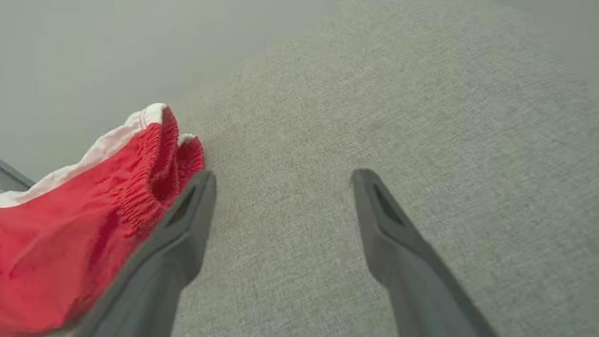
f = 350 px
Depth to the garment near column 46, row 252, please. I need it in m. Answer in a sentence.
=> The garment near column 46, row 252 is at a depth of 0.202 m.
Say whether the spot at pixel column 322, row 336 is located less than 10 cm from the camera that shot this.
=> Nope.
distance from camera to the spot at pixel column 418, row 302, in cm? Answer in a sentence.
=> The estimated depth of the spot at pixel column 418, row 302 from the camera is 6.9 cm.
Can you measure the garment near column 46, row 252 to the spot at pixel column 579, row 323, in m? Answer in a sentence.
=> The straight-line distance between the garment near column 46, row 252 and the spot at pixel column 579, row 323 is 0.261 m.
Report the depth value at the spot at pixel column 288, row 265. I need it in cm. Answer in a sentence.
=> From where the picture was taken, the spot at pixel column 288, row 265 is about 17.9 cm away.
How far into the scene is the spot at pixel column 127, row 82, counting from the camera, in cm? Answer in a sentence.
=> The depth of the spot at pixel column 127, row 82 is 63.5 cm.
